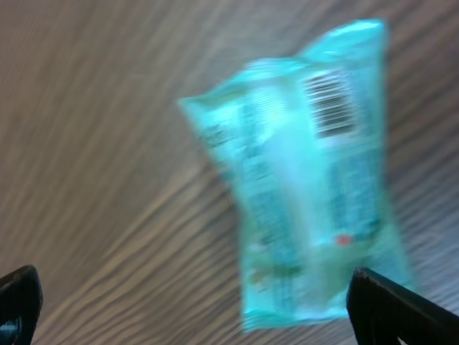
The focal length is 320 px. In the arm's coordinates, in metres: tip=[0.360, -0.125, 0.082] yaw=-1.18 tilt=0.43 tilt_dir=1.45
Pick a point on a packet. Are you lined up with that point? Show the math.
Packet: pixel (288, 123)
Where the gripper would land: (251, 199)
Gap right in the picture: about 0.016 m
Gap up in the picture: about 0.042 m
Picture right, in the arm's axes = (cos(yaw), sin(yaw)) = (cos(-1.18), sin(-1.18)) = (0.381, -0.925)
Picture up, in the arm's axes = (-sin(yaw), cos(yaw)) = (0.925, 0.381)
Move = gap right * picture right + gap up * picture up = 0.016 * (0.381, -0.925) + 0.042 * (0.925, 0.381) = (0.045, 0.001) m
Goal = tip + move = (0.360, -0.125) + (0.045, 0.001) = (0.405, -0.124) m
Distance to move = sqrt(0.045^2 + 0.001^2) = 0.045 m
Lined up (within 0.02 m)? 0.045 >= 0.02, so no
